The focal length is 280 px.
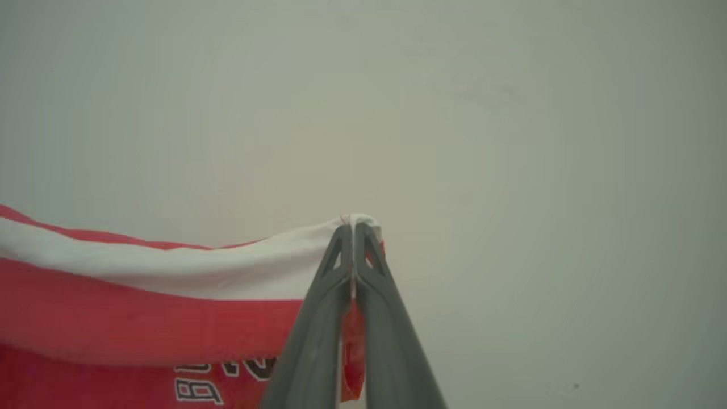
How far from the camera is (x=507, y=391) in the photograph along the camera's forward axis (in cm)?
31.3

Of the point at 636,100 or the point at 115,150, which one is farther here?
the point at 115,150

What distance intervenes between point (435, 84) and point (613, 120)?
20.6 cm

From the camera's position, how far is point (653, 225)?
29.5 cm

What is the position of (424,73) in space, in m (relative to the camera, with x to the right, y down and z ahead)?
(0.074, -0.185, 0.335)

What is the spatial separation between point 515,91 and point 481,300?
0.813ft

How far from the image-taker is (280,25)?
35.6 cm

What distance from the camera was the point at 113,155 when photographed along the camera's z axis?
37.4 cm

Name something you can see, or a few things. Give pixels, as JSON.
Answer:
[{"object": "white band", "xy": [171, 267]}]

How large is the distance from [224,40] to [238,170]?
0.170 metres

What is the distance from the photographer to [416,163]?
0.335 m

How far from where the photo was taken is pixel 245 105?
35.4 centimetres

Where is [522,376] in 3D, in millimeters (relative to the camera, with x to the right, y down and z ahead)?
(182, 174, 312)

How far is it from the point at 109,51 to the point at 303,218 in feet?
1.230

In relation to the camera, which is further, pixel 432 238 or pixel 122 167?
pixel 122 167

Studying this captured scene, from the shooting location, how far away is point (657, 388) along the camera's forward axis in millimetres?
290

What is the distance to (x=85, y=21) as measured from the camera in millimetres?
377
